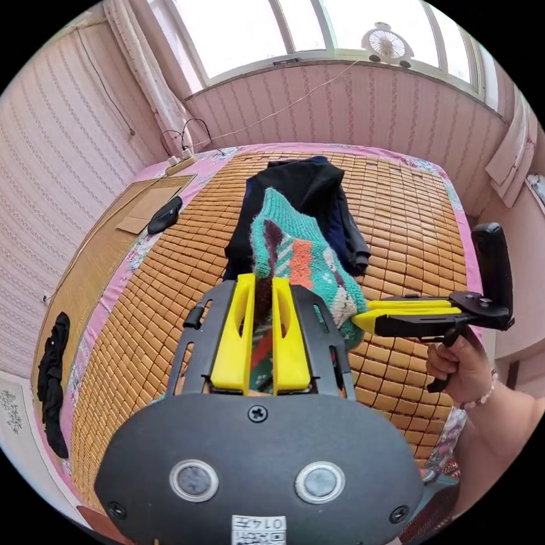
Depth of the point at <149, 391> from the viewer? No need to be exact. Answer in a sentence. It's roughly 316 mm from the lens.
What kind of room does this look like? A bedroom with pink walls
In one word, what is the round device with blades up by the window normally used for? Cooling
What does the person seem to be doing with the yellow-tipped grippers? Handling a patterned knitted sock
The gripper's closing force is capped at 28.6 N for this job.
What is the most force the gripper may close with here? The gripper may close with at most 28.6 N.
